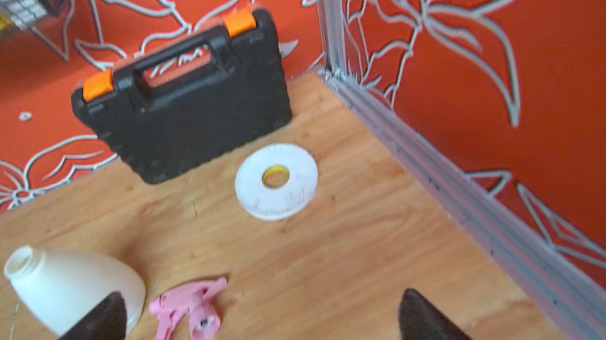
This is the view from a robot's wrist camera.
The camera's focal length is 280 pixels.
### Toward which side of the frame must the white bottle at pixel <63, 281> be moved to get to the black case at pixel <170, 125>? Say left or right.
right

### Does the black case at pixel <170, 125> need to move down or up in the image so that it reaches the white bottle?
down

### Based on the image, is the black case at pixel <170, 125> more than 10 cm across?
Yes

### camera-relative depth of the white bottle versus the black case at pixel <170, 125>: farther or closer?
closer

